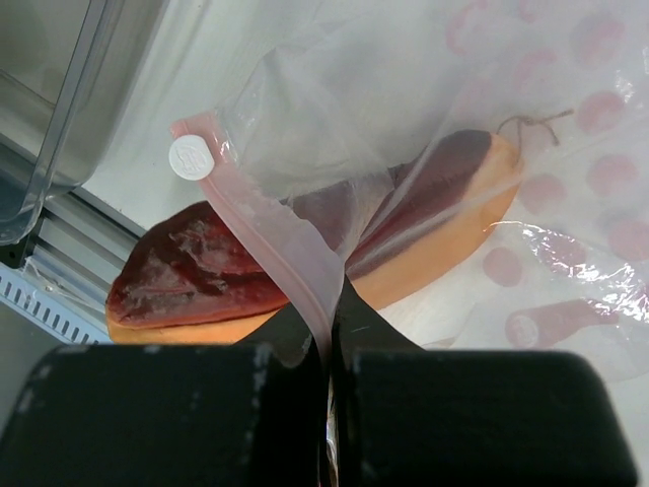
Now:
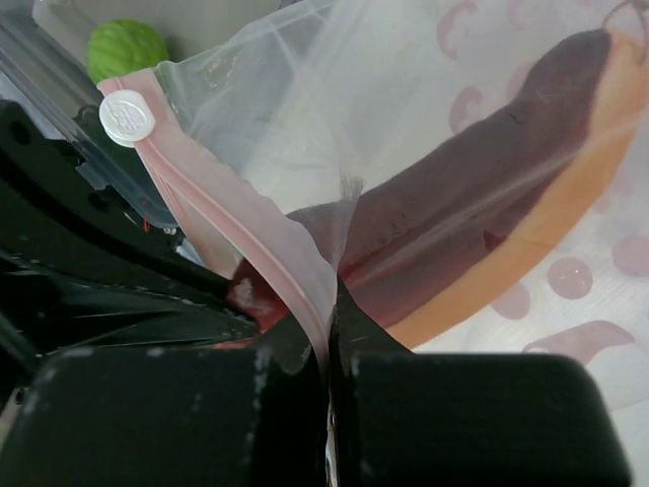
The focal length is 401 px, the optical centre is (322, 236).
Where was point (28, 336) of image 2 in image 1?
moved
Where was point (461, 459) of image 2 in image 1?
on the gripper
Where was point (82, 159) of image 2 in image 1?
out of view
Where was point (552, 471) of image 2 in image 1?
on the gripper
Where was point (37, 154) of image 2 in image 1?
moved
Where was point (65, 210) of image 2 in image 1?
moved
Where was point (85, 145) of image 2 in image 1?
out of view
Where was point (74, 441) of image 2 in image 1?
on the gripper
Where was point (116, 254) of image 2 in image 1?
moved
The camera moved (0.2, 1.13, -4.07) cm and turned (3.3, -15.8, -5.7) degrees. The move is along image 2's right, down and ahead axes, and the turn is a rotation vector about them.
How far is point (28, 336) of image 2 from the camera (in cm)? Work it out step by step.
Same point in image 1: it moved, so can't triangulate
Depth ≈ 14.1 cm
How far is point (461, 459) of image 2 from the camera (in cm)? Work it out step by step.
Same point in image 1: it moves with the camera, so can't triangulate
Depth ≈ 3.6 cm
